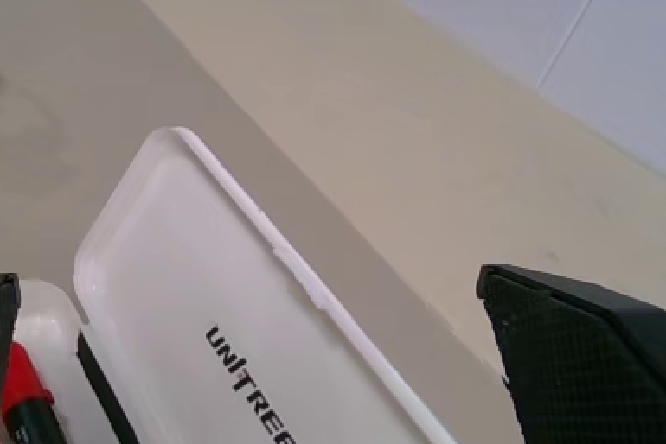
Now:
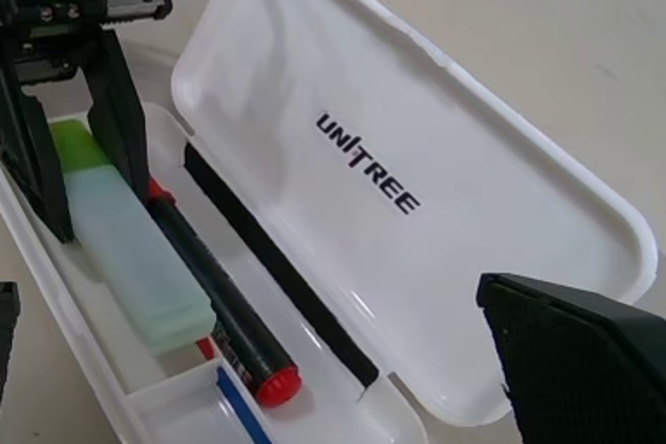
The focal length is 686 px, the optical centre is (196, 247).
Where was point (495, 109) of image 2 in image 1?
[370, 359]
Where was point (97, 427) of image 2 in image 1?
out of view
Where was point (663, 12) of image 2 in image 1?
[620, 203]
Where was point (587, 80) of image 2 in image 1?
hidden
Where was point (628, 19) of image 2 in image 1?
[584, 209]
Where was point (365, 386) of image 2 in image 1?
out of view
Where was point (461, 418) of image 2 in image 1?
out of view
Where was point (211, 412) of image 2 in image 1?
out of view
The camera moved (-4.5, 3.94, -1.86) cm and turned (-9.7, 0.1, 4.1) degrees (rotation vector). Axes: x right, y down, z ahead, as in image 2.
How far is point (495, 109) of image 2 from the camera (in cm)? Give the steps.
Same point in image 1: (370, 359)
Lens distortion: small
Without the rotation = (370, 359) rotated by (9.7, -0.1, -4.1) degrees = (370, 229)
Parallax in x = 370 − 495 = -125 px
Pixels from centre = 370 − 196 = 174 px
Depth = (focal length × move right − pixels from centre × move ahead) ÷ parallax = (686 × (-4.5) − 174 × (-1.86)) ÷ (-125) = (-3087 − (-323.64)) ÷ (-125) = -2763.36 ÷ (-125) = 22.1 cm
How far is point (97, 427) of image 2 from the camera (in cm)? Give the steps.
Same point in image 1: out of view, so can't triangulate
Estimated depth ≈ 22.0 cm
